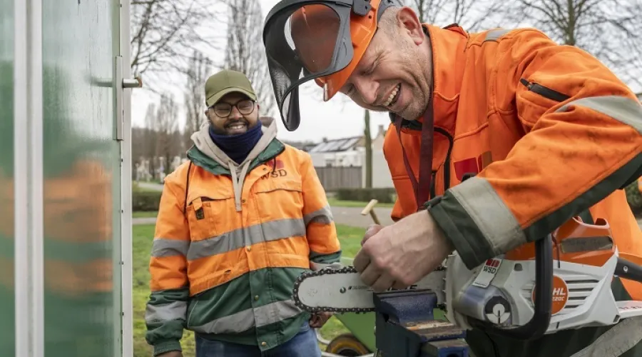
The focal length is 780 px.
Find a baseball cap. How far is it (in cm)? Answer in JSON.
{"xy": [227, 86], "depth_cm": 262.6}
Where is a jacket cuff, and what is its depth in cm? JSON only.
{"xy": [476, 221], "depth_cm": 156.1}
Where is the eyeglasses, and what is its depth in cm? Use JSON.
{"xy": [227, 108], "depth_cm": 265.9}
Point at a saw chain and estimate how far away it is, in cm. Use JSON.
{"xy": [330, 308], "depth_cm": 182.1}
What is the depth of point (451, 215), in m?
1.58
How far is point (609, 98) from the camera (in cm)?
156.4
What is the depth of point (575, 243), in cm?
165.8
